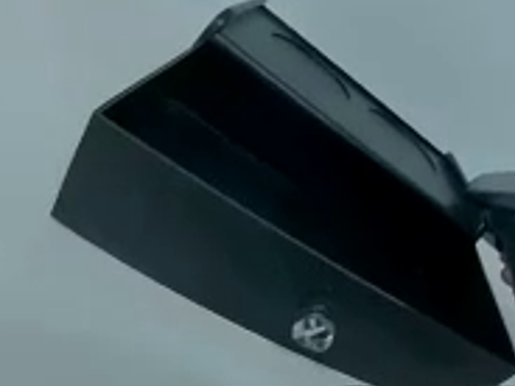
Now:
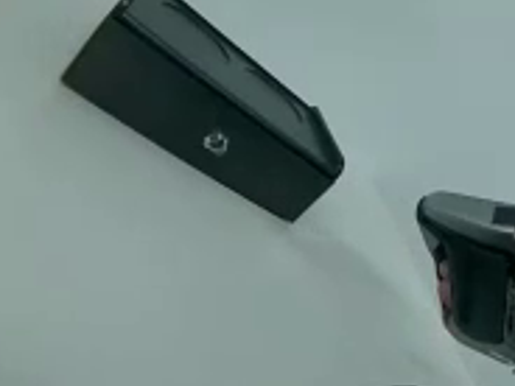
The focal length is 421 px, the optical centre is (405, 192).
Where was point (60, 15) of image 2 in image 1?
[161, 50]
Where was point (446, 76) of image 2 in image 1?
out of view
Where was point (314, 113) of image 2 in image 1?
[448, 160]
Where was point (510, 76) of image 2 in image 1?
out of view
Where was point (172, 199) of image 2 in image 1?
hidden
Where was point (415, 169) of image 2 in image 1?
out of view
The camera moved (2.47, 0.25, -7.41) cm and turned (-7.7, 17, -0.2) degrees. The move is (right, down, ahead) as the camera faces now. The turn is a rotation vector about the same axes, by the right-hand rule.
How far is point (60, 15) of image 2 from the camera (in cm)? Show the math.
Same point in image 1: (161, 50)
Lens distortion: too large to triangulate
Estimated depth ≈ 29.3 cm
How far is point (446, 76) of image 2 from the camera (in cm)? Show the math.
Same point in image 1: out of view, so can't triangulate
Estimated depth ≈ 72.5 cm
